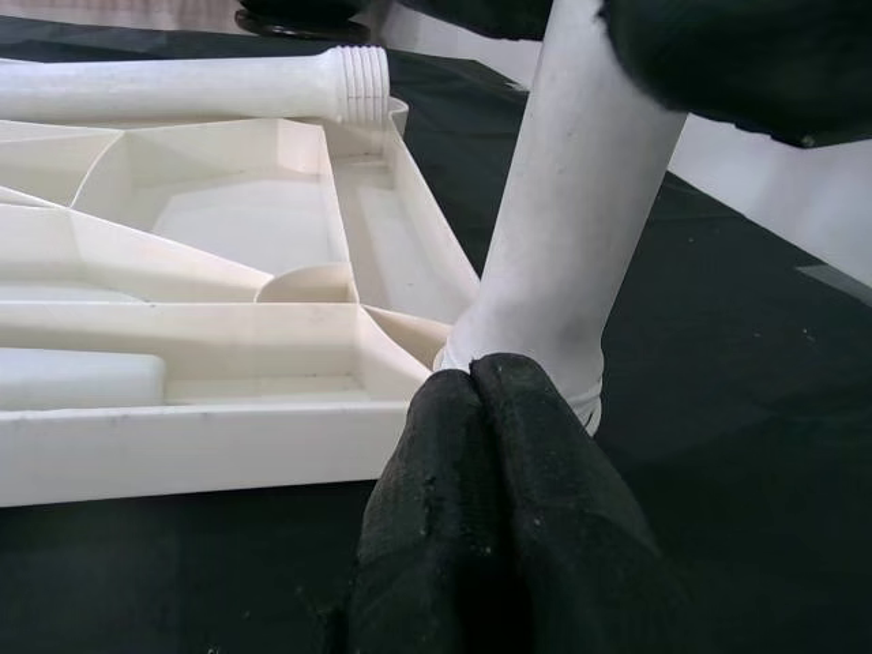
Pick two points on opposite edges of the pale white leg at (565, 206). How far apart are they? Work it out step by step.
Actual size: about 3.5 cm
Edges: (507, 188), (641, 230)
Size in the image = sqrt((641 - 507)^2 + (230 - 188)^2) = 140 px
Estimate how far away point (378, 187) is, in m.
0.35
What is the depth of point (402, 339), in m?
0.19
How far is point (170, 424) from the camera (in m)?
0.14
